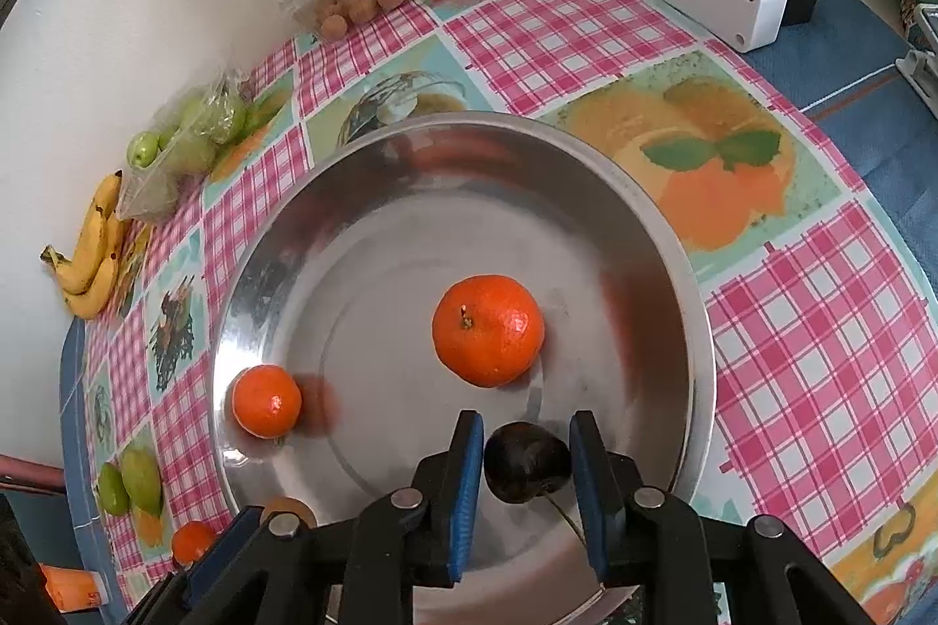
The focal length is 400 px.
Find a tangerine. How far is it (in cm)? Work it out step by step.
Pixel: (489, 329)
Edge pixels: (443, 297), (533, 361)
Apparent size = √((533 − 443)² + (361 − 297)²) = 110 px
Physical size ≈ 3.9 cm
Distance = focal length × physical size ÷ apparent size = 400 × 3.9 ÷ 110 = 14.2 cm
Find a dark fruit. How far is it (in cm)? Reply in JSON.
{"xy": [526, 462], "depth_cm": 11.1}
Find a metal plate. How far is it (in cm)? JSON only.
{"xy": [336, 291], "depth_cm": 19.5}
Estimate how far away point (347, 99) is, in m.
0.23
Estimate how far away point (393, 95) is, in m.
0.22
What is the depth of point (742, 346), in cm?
14.1
